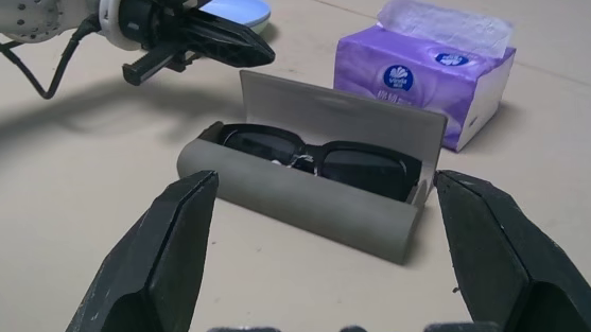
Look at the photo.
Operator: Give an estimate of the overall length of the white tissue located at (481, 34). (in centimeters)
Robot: It's about 10.5 cm long.
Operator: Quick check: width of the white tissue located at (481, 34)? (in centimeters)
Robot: It's about 2.6 cm across.
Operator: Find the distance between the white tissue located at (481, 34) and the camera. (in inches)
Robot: Estimated at 12.8 in.
